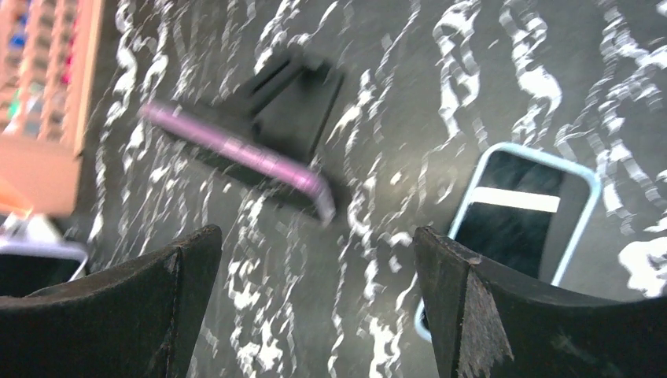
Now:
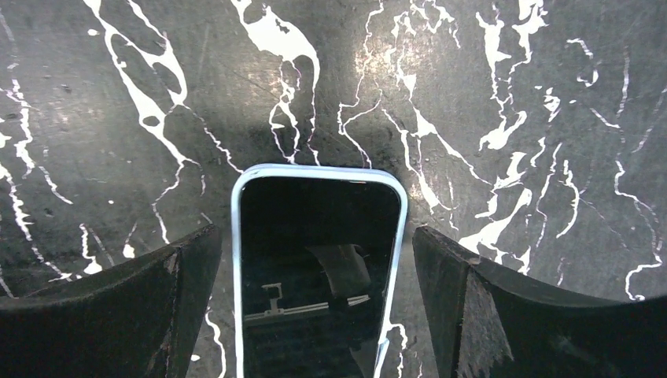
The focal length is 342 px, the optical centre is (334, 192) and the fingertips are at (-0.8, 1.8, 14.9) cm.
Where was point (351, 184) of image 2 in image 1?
[560, 171]
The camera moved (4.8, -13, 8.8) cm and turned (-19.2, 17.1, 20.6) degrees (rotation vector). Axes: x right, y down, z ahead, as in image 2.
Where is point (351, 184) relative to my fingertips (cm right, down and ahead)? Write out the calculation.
In image 1: (560, 171)
Lens distortion: small
With the camera's turn undone = (560, 171) rotated by (19.2, -17.1, -20.6) degrees = (411, 0)
Parallax in y = 0 − 184 = -184 px
Pixels from centre = 0 − 192 = -192 px
Depth = (focal length × move down − pixels from centre × move ahead) / parallax = (342 × (-13) − (-192) × 8.8) / (-184) = (-4446 − (-1689.6)) / (-184) = -2756.4 / (-184) = 15.0 cm
Right of the camera = (x − centre x) × depth / focal length = (351 − 334) × 15.0 / 342 = 0.7 cm
Down from the camera = (y − centre y) × depth / focal length = (184 − 192) × 15.0 / 342 = -0.4 cm
From the fingertips = (right, down, depth) − fingertips = (0.7, -0.4, 15.0) − (-0.8, 1.8, 14.9) = (1.5, -2.2, 0.1) cm
Between the fingers? no
